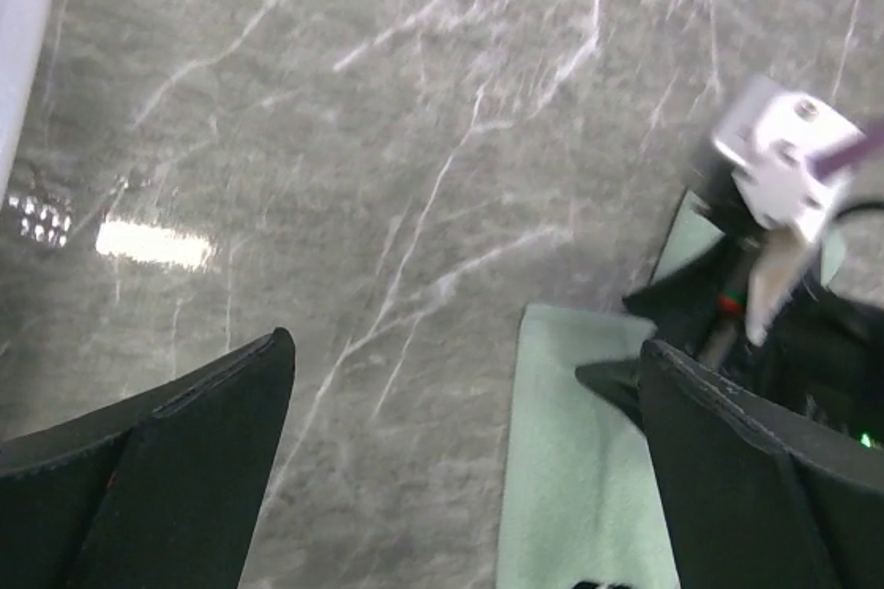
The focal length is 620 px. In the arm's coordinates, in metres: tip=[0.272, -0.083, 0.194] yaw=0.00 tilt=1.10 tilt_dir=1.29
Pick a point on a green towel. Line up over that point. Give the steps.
Green towel: at (588, 573)
Where the gripper would land: (306, 357)
Gap right in the image: about 0.173 m
Gap up in the image: about -0.126 m
Image right, in the arm's axes = (cos(yaw), sin(yaw)) = (cos(0.00), sin(0.00)) = (1.000, 0.000)
Image up, in the arm's axes = (-sin(yaw), cos(yaw)) = (0.000, 1.000)
Move = gap right * image right + gap up * image up = 0.173 * (1.000, 0.000) + (-0.126) * (0.000, 1.000) = (0.173, -0.126) m
New position = tip + move = (0.272, -0.083) + (0.173, -0.126) = (0.445, -0.209) m
Length of the move = sqrt(0.173^2 + (-0.126)^2) = 0.214 m
Lined up before moving (within 0.02 m)? 0.214 >= 0.02, so no
